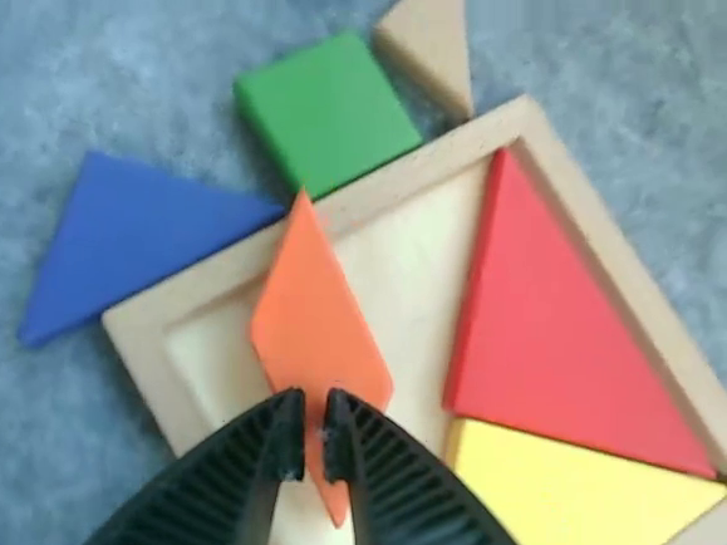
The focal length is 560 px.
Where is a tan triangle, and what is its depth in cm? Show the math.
Position in the image: (432, 52)
Endpoints: (394, 64), (469, 58)
Span in the image = √((469 − 394)² + (64 − 58)²) = 75 px
Real span ≈ 1.7 cm
Distance = focal length × real span / span in the image = 560 × 1.7 / 75 = 12.7 cm
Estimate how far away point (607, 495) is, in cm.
11.8
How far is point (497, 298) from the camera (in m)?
0.12
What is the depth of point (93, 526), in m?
0.11
